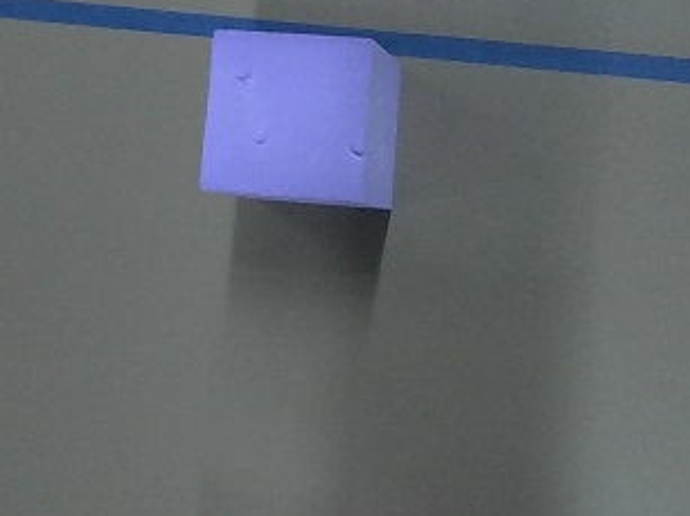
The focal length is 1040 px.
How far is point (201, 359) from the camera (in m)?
0.436
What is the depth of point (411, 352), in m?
0.425
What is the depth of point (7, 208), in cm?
45.4
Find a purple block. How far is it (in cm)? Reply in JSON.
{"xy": [303, 107], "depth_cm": 38.0}
